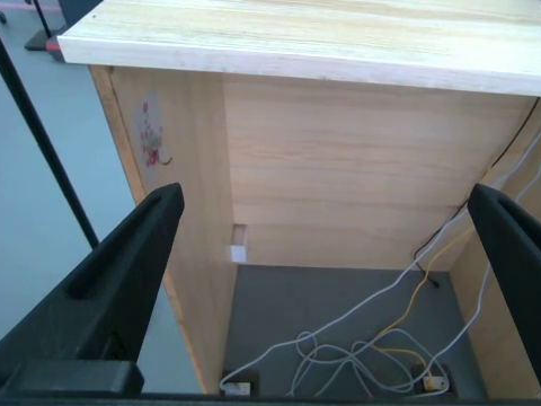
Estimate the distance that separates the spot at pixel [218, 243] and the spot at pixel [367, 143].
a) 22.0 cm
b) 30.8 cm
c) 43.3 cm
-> c) 43.3 cm
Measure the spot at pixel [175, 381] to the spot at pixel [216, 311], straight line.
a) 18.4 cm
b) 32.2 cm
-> b) 32.2 cm
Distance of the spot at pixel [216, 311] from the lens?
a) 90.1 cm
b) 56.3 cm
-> a) 90.1 cm
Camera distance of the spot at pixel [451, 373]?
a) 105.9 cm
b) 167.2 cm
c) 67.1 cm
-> a) 105.9 cm
